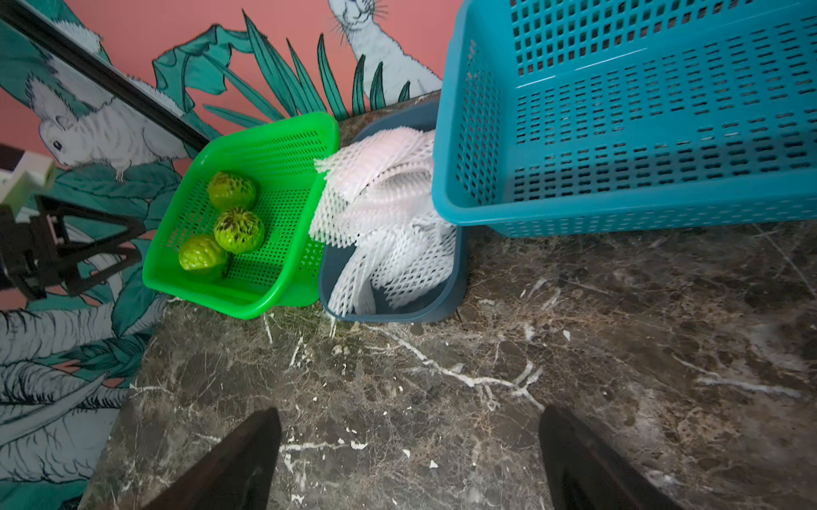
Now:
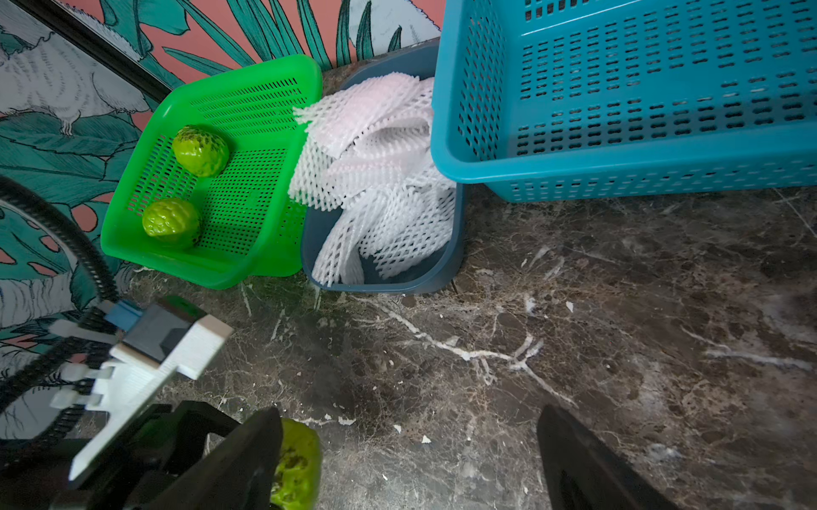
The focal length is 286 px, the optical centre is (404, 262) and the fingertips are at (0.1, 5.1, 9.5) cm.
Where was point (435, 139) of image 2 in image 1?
[435, 186]
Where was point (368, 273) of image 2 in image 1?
[379, 303]
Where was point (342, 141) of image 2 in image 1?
[355, 188]
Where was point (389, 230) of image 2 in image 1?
[398, 264]
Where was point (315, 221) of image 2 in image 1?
[331, 257]
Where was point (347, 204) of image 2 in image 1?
[360, 241]
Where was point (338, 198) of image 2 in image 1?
[352, 237]
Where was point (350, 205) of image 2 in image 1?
[363, 243]
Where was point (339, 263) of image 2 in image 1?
[352, 294]
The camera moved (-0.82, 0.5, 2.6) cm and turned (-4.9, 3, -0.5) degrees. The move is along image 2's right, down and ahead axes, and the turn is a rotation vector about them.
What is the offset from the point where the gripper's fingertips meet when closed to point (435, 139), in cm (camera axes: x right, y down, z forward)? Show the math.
Same point in image 1: (435, 186)
Lens distortion: small, but non-square pixels can throw off triangulation
Depth: about 20.6 cm
Right of the camera: about 2.2 cm
Down from the camera: about -8.3 cm
Offset = (right, down, depth) - fingertips = (2.2, -8.3, 20.6) - (0.1, 5.1, 9.5) = (2.1, -13.4, 11.1) cm
Between the fingers? no
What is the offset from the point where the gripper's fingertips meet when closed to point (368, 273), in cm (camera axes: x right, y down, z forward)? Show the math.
Same point in image 1: (379, 303)
Lens distortion: small
Corrected for the turn = (379, 303) rotated by (4.9, -3, 0.5) degrees = (364, 278)
Shift in y = 278 - 273 = 5 px, too small to triangulate
Depth: about 31.4 cm
Right of the camera = (x - centre x) * depth / focal length = (368 - 404) * 31.4 / 286 = -4.0 cm
Down from the camera = (y - centre y) * depth / focal length = (273 - 262) * 31.4 / 286 = 1.2 cm
Offset = (right, down, depth) - fingertips = (-4.0, 1.2, 31.4) - (0.1, 5.1, 9.5) = (-4.1, -3.9, 21.9) cm
Between the fingers? no
